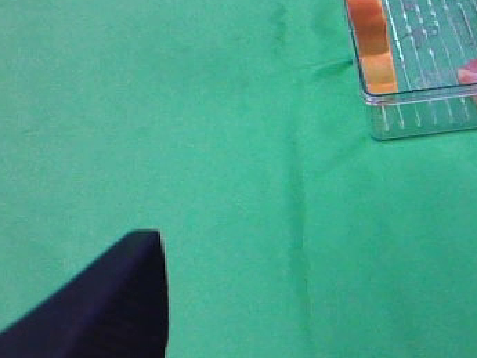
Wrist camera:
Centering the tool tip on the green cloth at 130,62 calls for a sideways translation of 144 mm left.
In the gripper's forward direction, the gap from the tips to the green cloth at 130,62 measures 378 mm.
